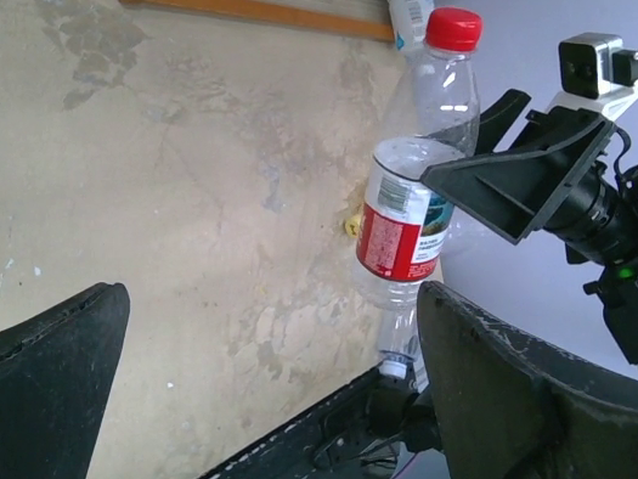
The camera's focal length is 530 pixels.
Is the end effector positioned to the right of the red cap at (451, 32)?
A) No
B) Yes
A)
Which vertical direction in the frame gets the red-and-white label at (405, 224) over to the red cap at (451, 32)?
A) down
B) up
B)
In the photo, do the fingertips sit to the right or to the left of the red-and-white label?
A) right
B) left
B)
